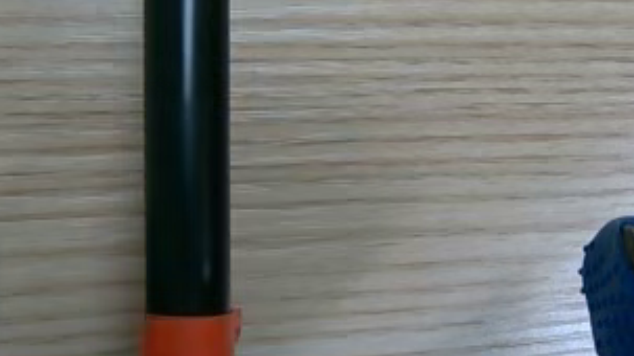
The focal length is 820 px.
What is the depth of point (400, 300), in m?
0.15
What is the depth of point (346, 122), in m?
0.14
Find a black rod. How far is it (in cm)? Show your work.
Position in the image: (185, 34)
Endpoints: (145, 219), (229, 219)
Size in the image = 229 - 145 = 84 px
True size ~ 1.2 cm
Distance = focal length * true size / size in the image = 820 * 1.2 / 84 = 11.7 cm
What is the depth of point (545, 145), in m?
0.15
